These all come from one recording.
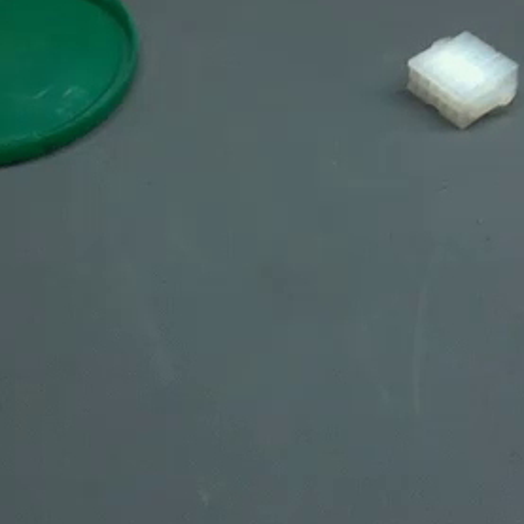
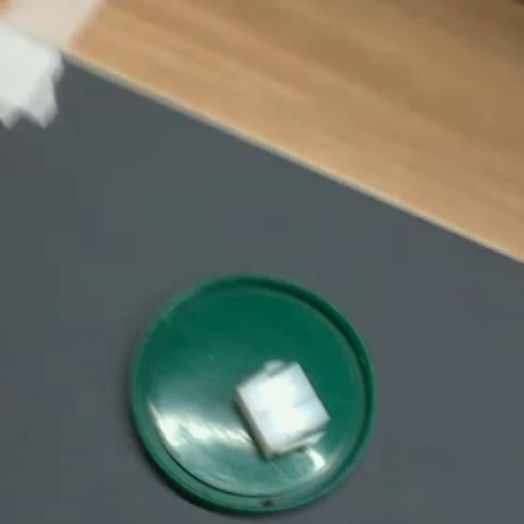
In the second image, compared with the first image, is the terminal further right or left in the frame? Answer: Left
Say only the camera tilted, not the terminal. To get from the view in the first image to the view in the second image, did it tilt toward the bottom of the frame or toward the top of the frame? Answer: Toward the top of the frame
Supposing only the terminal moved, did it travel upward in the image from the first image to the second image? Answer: No
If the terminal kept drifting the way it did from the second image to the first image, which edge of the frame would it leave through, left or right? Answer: Right
